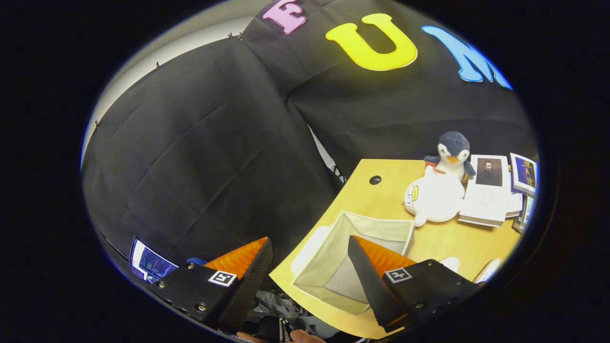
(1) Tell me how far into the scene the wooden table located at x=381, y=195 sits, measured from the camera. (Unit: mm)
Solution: About 577 mm from the camera.
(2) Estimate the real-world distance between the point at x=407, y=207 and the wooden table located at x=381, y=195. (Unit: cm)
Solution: Around 16.0 cm, point to point.
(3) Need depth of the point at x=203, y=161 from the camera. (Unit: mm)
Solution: About 636 mm from the camera.
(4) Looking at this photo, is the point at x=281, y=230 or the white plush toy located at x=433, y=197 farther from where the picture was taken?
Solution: I think the point at x=281, y=230.
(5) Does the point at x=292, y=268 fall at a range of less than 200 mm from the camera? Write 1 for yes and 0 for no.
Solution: 0
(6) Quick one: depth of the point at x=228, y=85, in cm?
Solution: It's roughly 63.6 cm from the lens.
